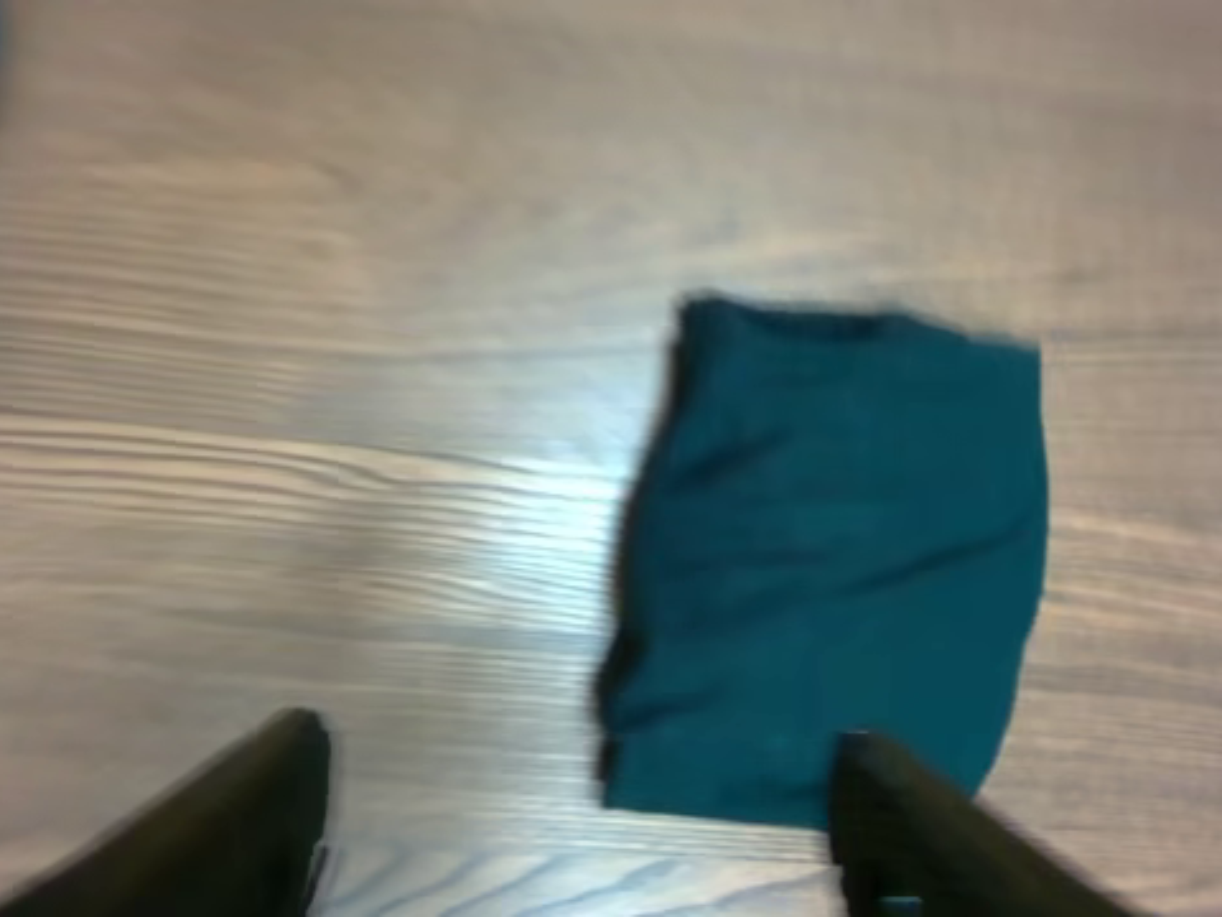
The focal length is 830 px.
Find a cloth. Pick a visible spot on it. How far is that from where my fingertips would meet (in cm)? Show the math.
Where the fingertips would meet: at (577, 753), depth ≈ 9.5 cm
Cloth: at (833, 556), depth ≈ 33.5 cm
Ahead = object depth - fingertip depth = 33.5 - 9.5 = 24.0 cm
Right of the fingertips ≈ 10.1 cm
Down from the fingertips ≈ 0.5 cm
Straight-line distance = sqrt(ahead^2 + right^2 + down^2) = sqrt(24.0^2 + 10.1^2 + 0.5^2) = 26.0 cm
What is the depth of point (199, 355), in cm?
34.9
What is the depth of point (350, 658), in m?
0.342
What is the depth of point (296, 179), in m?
0.363
